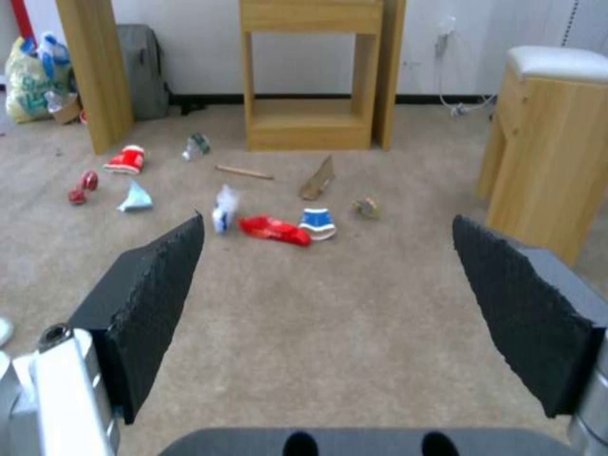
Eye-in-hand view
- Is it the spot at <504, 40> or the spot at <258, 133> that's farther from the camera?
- the spot at <504, 40>
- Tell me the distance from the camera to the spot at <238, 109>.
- ~6.0 feet
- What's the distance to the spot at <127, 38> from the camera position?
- ~5.4 feet
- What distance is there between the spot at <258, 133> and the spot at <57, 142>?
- ~3.2 feet
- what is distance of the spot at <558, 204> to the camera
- ~2.6 feet
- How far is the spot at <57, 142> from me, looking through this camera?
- ~4.7 feet
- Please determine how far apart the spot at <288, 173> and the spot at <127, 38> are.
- ~3.8 feet
